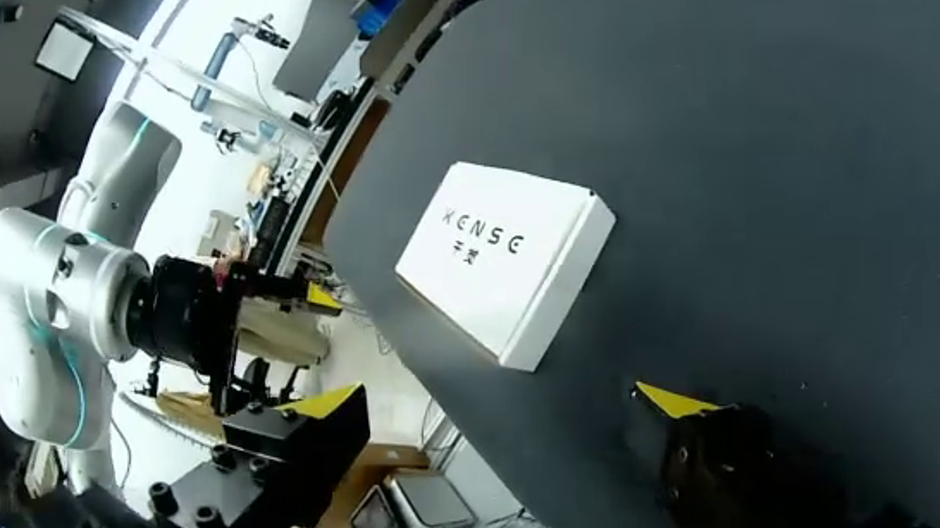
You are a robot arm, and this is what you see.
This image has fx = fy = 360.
For a two-finger grasp, how wide is the white box?
1. 13 centimeters
2. 19 centimeters
Answer:
1. 13 centimeters
Find the distance between the white box and the camera.
1. 28 centimeters
2. 47 centimeters
Answer:
1. 28 centimeters
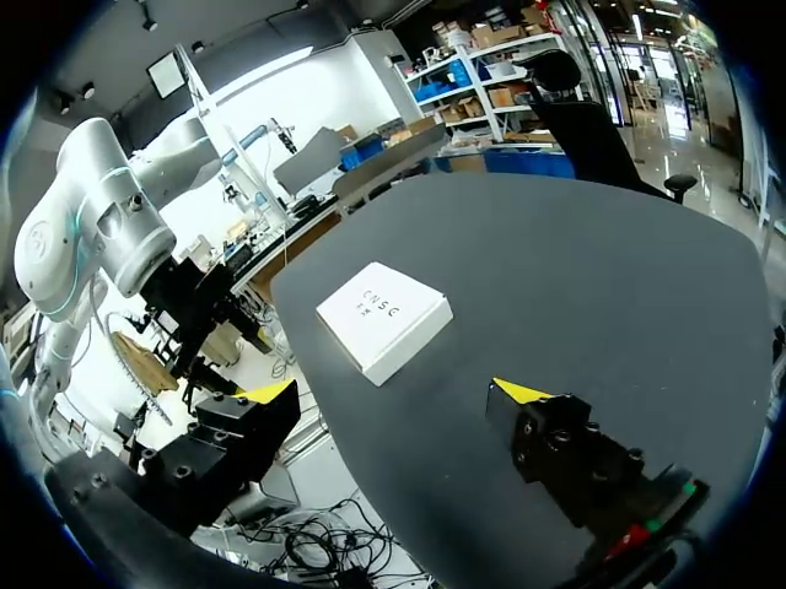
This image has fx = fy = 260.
Find the distance between the white box and the camera.
1. 34 centimeters
2. 68 centimeters
Answer:
1. 34 centimeters
